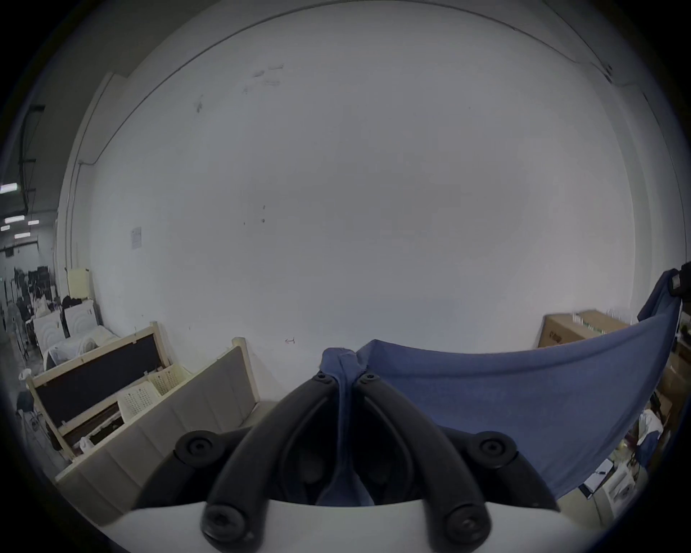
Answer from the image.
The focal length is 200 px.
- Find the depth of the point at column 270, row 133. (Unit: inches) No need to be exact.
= 30
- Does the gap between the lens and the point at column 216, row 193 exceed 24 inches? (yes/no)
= yes
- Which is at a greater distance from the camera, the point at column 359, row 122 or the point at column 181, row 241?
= point at column 181, row 241
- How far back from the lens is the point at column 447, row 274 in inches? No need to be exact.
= 29
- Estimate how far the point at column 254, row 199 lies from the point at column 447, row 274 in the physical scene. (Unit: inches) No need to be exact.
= 34
